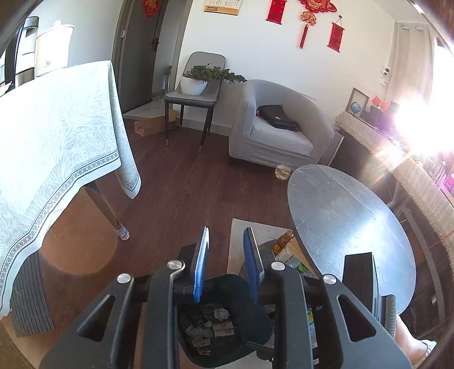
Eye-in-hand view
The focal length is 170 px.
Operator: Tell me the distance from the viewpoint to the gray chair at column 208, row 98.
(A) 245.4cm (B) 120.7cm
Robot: B
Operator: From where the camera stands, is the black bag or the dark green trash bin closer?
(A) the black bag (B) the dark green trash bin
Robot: B
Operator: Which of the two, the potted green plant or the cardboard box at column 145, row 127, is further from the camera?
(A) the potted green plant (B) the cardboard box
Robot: B
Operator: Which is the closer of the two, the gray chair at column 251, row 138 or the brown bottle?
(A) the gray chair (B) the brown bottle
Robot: B
